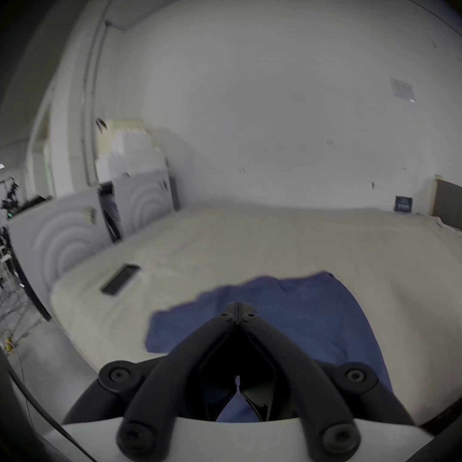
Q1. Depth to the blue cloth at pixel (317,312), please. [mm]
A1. Depth: 345 mm.

